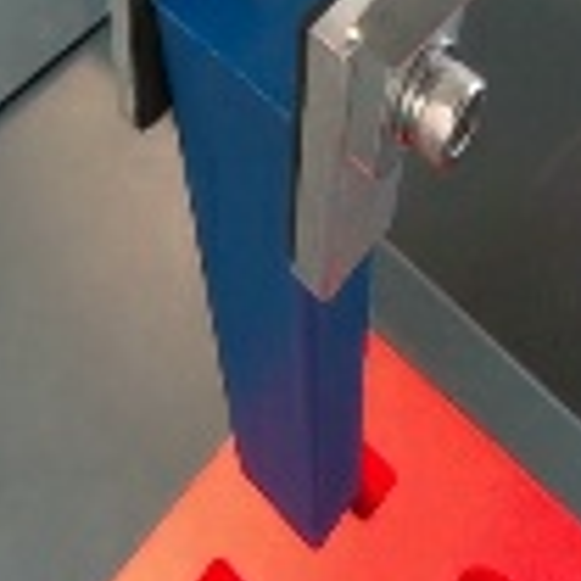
Tell me the distance from the viewpoint to the point at (410, 75). Give it in m.
Roughly 0.110 metres
Tell me the distance from the viewpoint to the point at (108, 69). Give it in m.
Roughly 0.559 metres
Tell me the distance from the viewpoint to the point at (527, 326). Give it in m.
Roughly 0.452 metres
Tell me the distance from the viewpoint to the point at (81, 53). Give it in m.
Roughly 0.566 metres
